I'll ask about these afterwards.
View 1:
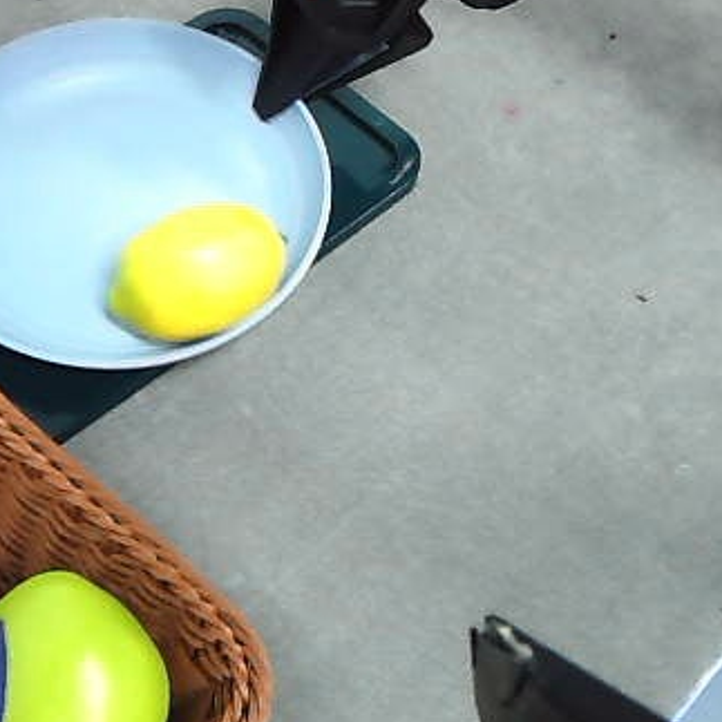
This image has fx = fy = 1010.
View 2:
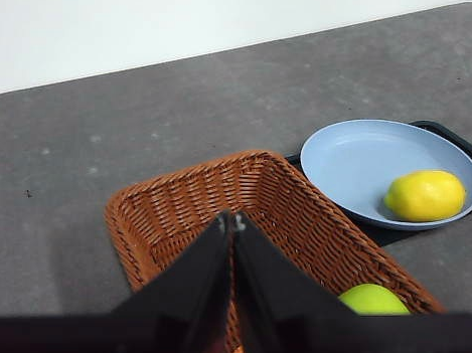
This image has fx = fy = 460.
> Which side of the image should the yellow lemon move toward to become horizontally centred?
left
